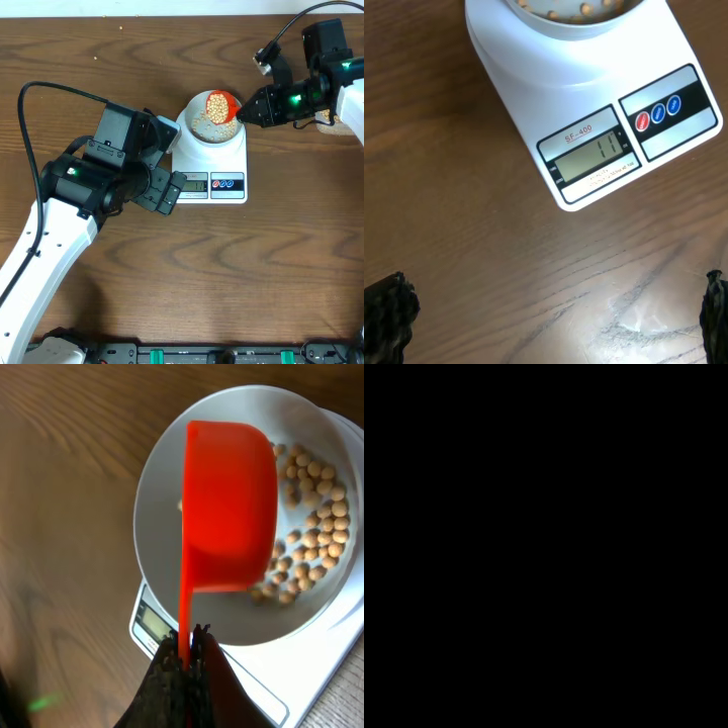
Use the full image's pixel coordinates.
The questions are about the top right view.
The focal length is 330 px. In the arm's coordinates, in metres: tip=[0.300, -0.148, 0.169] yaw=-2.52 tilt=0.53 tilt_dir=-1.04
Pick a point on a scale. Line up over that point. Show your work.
Scale: at (579, 91)
Going straight down, the gripper lands at: (549, 238)
Gap right in the picture: about 0.022 m
Gap up in the picture: about 0.115 m
Picture right, in the arm's axes = (cos(yaw), sin(yaw)) = (cos(-2.52), sin(-2.52)) = (-0.813, -0.582)
Picture up, in the arm's axes = (-sin(yaw), cos(yaw)) = (0.582, -0.813)
Move = gap right * picture right + gap up * picture up = 0.022 * (-0.813, -0.582) + 0.115 * (0.582, -0.813) = (0.049, -0.106) m
Target = tip + move = (0.300, -0.148) + (0.049, -0.106) = (0.349, -0.254) m
Distance to move = sqrt(0.049^2 + (-0.106)^2) = 0.117 m
Lined up already (within 0.02 m)? 0.117 >= 0.02, so no
